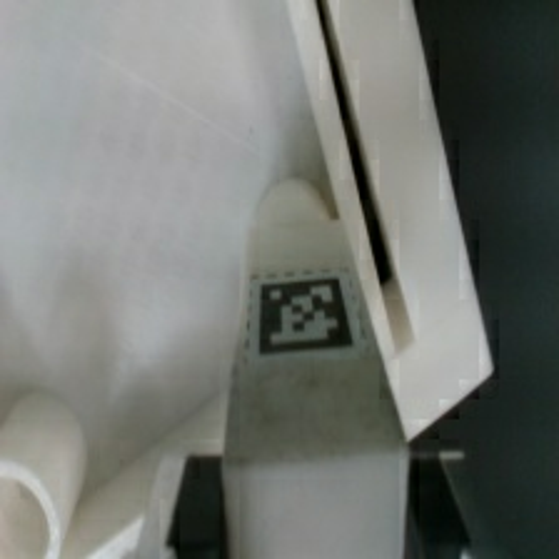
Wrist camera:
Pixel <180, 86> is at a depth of 138 mm.
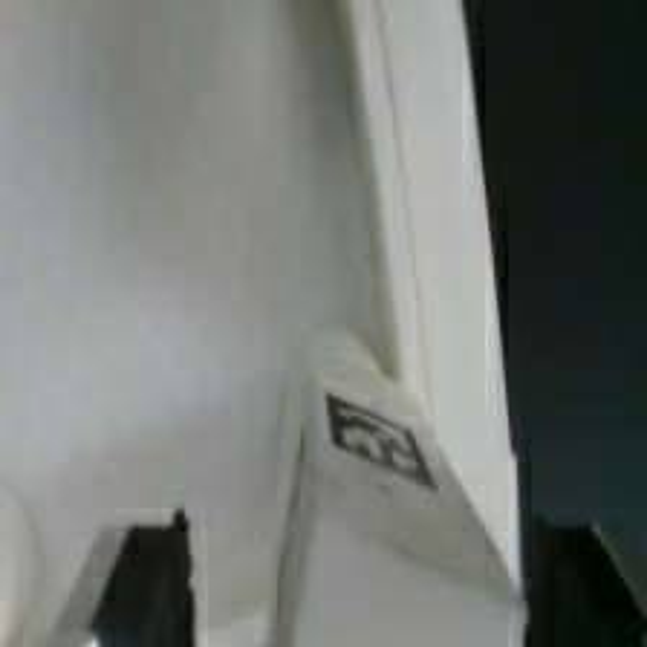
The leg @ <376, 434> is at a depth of 94 mm.
